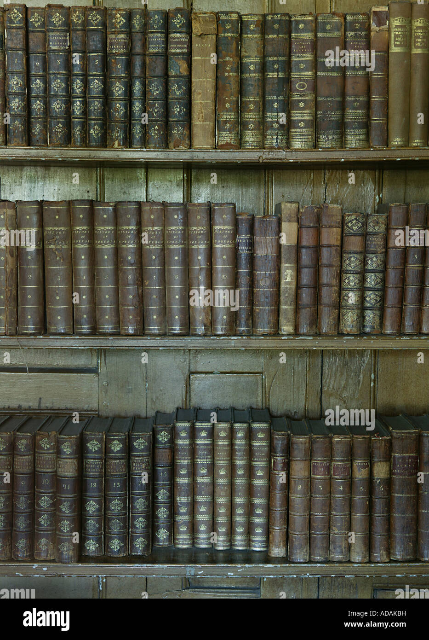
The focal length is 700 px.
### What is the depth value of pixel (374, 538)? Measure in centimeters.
Roughly 111.4 centimetres

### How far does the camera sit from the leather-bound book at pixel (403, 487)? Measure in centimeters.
Roughly 110.6 centimetres

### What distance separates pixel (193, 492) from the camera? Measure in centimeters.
Roughly 113.6 centimetres

